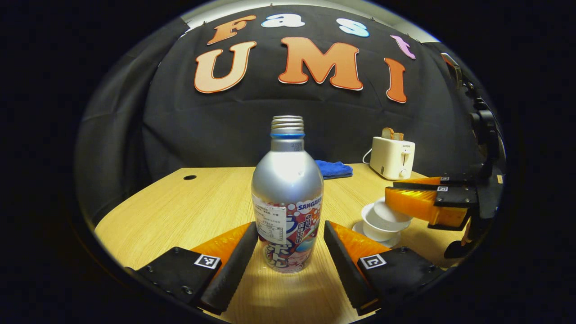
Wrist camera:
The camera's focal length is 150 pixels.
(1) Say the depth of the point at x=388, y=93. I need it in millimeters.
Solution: 471 millimeters or so.
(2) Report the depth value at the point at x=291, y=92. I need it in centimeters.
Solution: I'd say 45.4 centimeters.
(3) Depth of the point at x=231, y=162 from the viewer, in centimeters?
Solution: About 54.0 centimeters.
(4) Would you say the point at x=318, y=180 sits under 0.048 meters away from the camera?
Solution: no
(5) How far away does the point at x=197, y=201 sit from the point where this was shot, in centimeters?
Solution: I'd estimate 27.1 centimeters.
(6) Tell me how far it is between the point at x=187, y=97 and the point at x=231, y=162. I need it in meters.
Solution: Around 0.376 meters.
